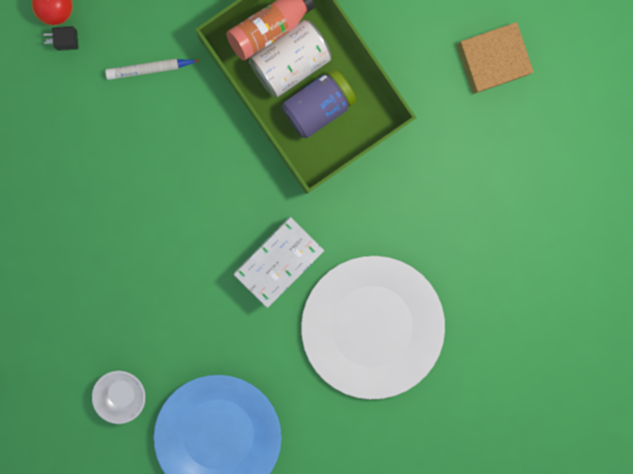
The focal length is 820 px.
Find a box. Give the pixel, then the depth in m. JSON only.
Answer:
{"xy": [278, 261], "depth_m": 1.252}

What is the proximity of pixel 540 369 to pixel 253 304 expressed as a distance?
0.479m

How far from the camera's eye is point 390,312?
1.329 metres

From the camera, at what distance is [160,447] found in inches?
50.81

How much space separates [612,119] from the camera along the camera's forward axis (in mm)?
1350

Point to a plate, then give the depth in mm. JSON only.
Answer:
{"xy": [373, 327], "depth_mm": 1327}

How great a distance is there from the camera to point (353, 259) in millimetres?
1326

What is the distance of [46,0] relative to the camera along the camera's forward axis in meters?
1.222

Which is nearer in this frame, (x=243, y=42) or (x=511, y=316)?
(x=243, y=42)

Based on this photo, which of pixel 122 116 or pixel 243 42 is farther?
pixel 122 116

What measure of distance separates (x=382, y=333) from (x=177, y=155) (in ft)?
1.436

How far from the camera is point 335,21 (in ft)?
4.274

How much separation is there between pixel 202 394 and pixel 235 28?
0.574 meters

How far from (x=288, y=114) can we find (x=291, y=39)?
11.1 centimetres

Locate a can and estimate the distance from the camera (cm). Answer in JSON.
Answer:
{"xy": [290, 58], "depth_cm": 123.2}

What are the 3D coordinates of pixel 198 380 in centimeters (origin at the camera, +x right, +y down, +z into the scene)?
(-18.7, 22.8, 128.9)

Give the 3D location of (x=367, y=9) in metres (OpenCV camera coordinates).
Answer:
(0.082, -0.364, 1.315)

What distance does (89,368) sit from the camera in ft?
4.263

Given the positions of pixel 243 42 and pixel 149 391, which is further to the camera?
pixel 149 391

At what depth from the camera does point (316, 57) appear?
1.243 meters

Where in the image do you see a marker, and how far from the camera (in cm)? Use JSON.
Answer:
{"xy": [148, 68], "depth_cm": 127.5}
